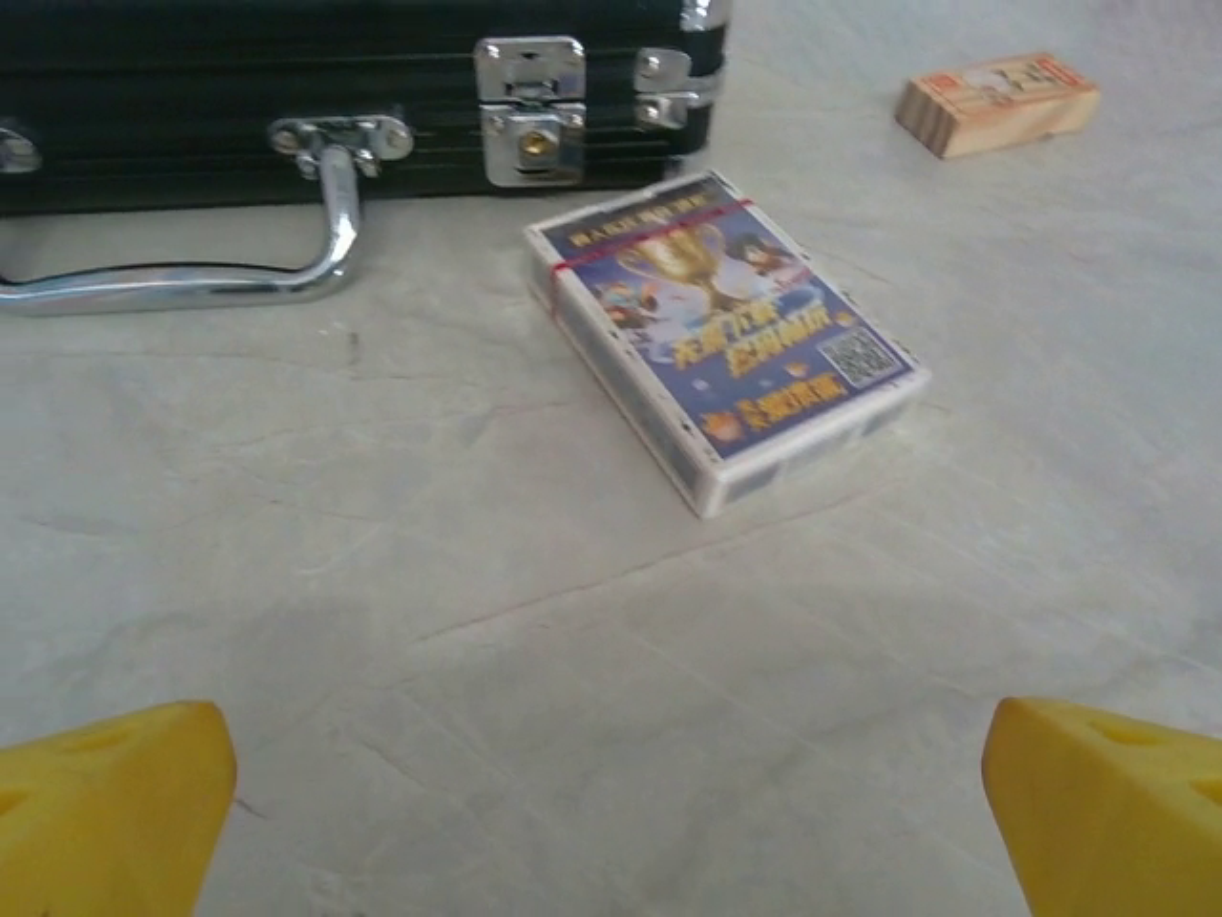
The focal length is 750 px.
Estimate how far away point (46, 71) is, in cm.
17.8
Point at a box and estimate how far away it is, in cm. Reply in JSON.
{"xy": [745, 367], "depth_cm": 16.7}
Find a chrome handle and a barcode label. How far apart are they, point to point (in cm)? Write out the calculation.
Chrome handle: at (142, 287), depth ≈ 19.1 cm
Barcode label: at (860, 354), depth ≈ 17.0 cm
Gap across the image ≈ 17.8 cm
Depth gap = 19.1 - 17.0 = 2.1 cm
Straight-line distance = √(gap across the image² + depth gap²) = √(17.8² + 2.1²) = 17.9 cm
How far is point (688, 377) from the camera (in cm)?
16.5
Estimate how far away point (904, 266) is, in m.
0.217
